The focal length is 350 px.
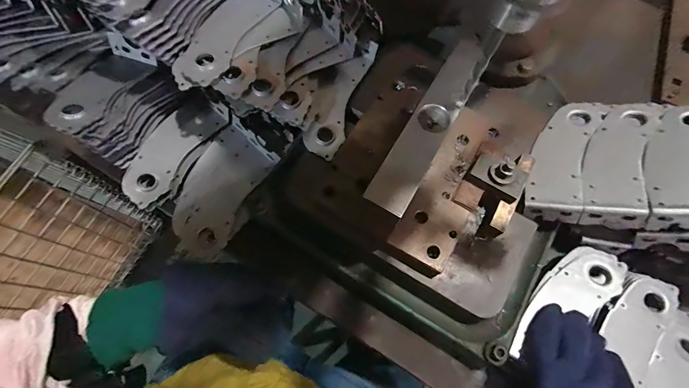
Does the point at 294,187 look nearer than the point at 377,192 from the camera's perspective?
No

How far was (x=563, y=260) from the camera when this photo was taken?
454mm

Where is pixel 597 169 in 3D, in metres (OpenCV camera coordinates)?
(0.311, -0.030, 0.431)

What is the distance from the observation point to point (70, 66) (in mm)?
490

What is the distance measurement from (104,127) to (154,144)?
6.8cm

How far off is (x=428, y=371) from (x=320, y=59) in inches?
16.86

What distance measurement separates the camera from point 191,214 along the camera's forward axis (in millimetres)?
474

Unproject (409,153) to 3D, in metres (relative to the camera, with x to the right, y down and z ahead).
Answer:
(0.062, -0.038, 0.331)

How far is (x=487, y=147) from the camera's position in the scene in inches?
17.15

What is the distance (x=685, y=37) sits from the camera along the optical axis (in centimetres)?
62.4

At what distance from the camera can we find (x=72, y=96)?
1.378ft

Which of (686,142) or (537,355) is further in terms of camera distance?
(686,142)

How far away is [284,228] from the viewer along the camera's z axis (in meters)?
0.449

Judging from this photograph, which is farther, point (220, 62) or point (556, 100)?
point (556, 100)

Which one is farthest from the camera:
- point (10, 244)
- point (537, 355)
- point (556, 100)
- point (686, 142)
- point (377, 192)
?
point (10, 244)

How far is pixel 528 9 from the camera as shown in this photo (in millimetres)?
231

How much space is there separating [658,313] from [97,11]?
2.380 feet

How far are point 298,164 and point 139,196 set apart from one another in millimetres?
207

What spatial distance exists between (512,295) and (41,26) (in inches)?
29.72

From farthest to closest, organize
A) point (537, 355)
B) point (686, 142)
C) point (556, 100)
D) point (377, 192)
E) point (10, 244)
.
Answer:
point (10, 244), point (556, 100), point (686, 142), point (537, 355), point (377, 192)

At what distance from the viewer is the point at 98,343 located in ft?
0.991

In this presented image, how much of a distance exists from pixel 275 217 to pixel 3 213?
601 millimetres

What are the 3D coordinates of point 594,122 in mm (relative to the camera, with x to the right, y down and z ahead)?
(330, -94, 464)
